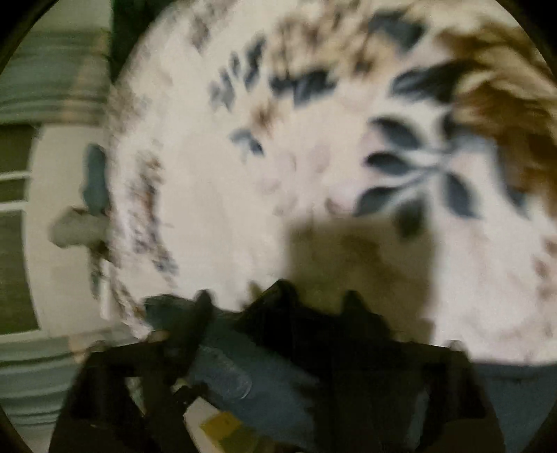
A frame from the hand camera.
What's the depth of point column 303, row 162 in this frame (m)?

Roughly 0.138 m.

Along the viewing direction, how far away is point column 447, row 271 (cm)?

Roughly 9.5 cm.

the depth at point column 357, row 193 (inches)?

Roughly 4.8 in.

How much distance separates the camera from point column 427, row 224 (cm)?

Roughly 10.0 cm.

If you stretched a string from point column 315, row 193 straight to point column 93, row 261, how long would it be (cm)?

Roughly 94.1 cm.

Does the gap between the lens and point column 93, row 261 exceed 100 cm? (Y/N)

N.

